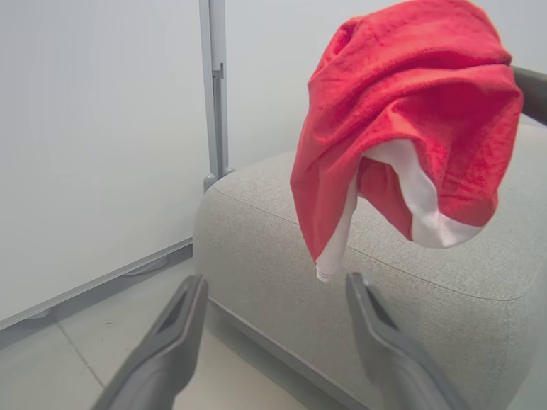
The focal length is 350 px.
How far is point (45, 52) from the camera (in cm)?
55.4
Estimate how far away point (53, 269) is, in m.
0.705
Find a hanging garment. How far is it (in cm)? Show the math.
Location: (410, 95)
Edges: (370, 13), (434, 247)
Apparent size = sqrt((434 - 370)^2 + (247 - 13)^2) = 243 px
Physical size: about 12.2 cm
Distance from the camera = focal length * physical size / apparent size = 350 * 12.2 / 243 = 17.6 cm
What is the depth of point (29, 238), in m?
0.646
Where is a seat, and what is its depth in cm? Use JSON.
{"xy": [467, 265], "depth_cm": 39.5}
